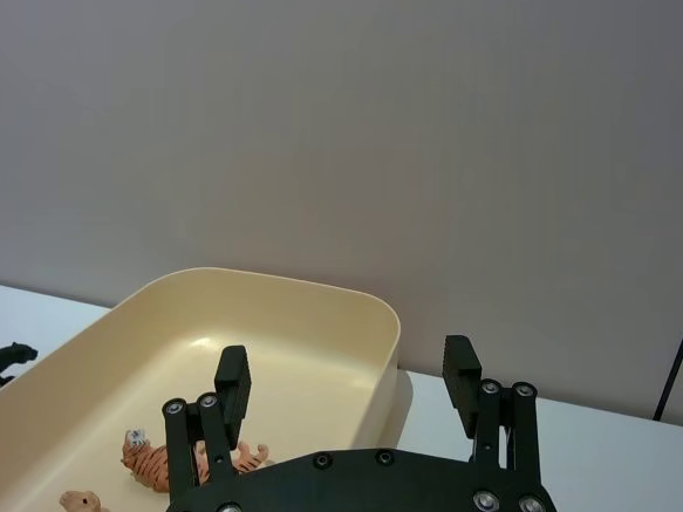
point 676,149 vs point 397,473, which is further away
point 676,149
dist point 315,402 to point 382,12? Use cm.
30.4
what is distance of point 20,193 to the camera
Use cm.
49.5
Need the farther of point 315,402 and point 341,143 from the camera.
point 315,402
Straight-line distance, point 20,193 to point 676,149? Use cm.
59.2
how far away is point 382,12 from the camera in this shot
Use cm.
28.8
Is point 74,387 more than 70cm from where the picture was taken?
Nope.
